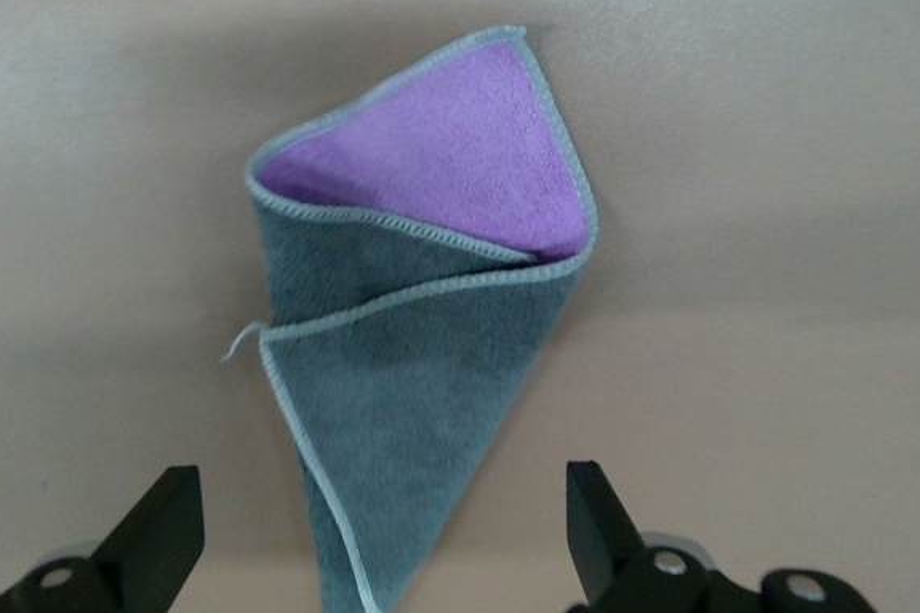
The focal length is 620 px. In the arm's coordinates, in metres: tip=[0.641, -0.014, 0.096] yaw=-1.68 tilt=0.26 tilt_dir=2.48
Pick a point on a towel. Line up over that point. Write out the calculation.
Towel: pixel (426, 213)
Going straight down, the gripper lands at: (430, 314)
Offset right in the picture ≈ -0.001 m
Offset up in the picture ≈ 0.041 m
Picture right, in the arm's axes = (cos(yaw), sin(yaw)) = (cos(-1.68), sin(-1.68)) = (-0.109, -0.994)
Picture up, in the arm's axes = (-sin(yaw), cos(yaw)) = (0.994, -0.109)
Move = offset right × picture right + offset up × picture up = -0.001 × (-0.109, -0.994) + 0.041 × (0.994, -0.109) = (0.041, -0.003) m
New position = tip + move = (0.641, -0.014) + (0.041, -0.003) = (0.682, -0.017) m
Length of the move = √(0.041² + (-0.003)²) = 0.041 m
Lined up to begin with (within 0.02 m)? 0.041 ≥ 0.02, so no
